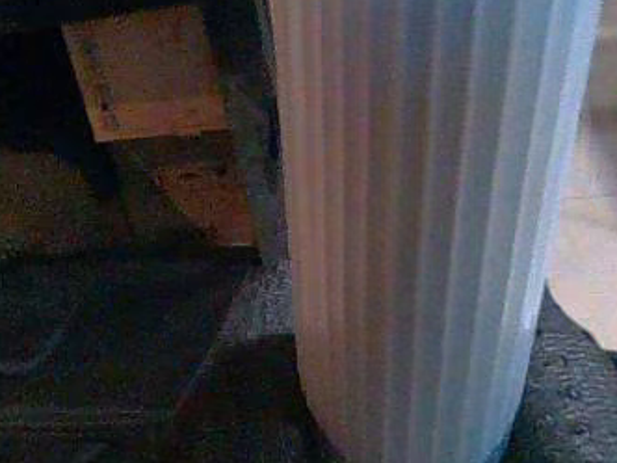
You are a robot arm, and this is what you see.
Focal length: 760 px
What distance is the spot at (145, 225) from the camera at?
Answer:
Looking through the camera, the spot at (145, 225) is about 125.1 cm away.
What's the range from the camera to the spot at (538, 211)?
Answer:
The spot at (538, 211) sits 5.6 cm from the camera.
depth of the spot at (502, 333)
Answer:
The distance from the camera to the spot at (502, 333) is 5.8 cm.
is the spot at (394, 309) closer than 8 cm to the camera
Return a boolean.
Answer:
true
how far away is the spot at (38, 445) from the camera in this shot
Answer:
The camera depth at the spot at (38, 445) is 94.5 cm.
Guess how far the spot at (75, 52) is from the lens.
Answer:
Looking through the camera, the spot at (75, 52) is about 103.9 cm away.
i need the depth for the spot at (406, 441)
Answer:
The camera is separated from the spot at (406, 441) by 6.4 cm.
